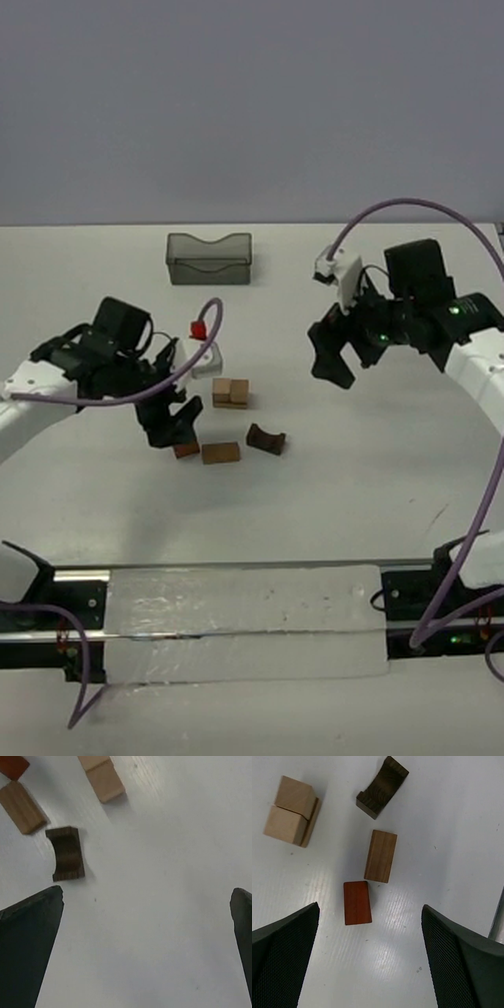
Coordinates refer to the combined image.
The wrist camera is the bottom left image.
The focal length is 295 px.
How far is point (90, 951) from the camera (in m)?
0.36
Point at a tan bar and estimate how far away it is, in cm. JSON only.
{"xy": [20, 806], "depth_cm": 33.8}
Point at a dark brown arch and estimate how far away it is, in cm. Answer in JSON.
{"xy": [66, 853], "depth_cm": 33.6}
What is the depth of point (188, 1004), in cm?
35.7
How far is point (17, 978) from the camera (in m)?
0.10
